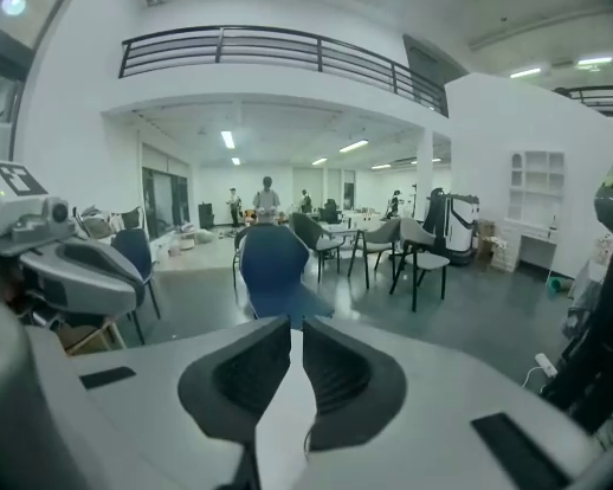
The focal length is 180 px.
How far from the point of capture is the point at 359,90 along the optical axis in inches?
103.53

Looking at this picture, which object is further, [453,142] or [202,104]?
[453,142]

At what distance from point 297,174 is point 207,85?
5177 millimetres

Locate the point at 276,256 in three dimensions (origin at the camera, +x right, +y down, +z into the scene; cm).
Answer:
(-22.4, 8.6, 133.2)

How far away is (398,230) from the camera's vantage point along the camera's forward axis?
7.078ft

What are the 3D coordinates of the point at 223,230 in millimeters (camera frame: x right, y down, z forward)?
(-3497, -580, 7078)

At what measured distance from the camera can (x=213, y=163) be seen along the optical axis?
594.8 centimetres

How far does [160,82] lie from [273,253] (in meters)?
3.338

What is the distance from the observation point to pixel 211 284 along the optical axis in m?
2.645

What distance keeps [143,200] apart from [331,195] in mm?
6536

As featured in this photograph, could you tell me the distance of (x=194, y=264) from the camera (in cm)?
350.7

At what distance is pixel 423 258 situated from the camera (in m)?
1.875

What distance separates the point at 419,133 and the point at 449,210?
2.212 meters

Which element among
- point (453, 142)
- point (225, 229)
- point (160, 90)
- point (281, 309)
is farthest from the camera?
point (225, 229)

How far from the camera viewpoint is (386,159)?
261.24 inches

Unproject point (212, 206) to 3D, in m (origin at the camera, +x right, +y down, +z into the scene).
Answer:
(-3.765, -1.495, 6.540)

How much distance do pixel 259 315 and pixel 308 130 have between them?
4.995 meters

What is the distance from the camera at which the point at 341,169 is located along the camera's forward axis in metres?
7.140

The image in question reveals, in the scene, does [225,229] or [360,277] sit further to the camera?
[225,229]

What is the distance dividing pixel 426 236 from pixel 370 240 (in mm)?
736

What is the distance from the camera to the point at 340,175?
717.2cm

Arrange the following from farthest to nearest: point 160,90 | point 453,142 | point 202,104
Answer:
point 453,142 > point 202,104 > point 160,90

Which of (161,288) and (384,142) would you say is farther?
(384,142)
